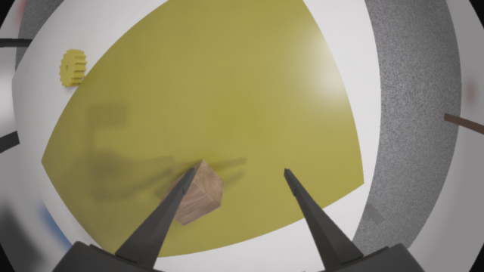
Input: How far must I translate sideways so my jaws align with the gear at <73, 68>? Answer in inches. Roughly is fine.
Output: left 9 in
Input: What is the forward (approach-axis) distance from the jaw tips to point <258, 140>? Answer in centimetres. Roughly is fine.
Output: ~4 cm
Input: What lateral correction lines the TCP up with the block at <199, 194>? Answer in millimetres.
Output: left 37 mm
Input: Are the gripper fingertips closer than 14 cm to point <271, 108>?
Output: yes
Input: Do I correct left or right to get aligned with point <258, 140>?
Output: right
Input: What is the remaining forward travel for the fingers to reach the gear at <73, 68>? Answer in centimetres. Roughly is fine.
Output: ~2 cm
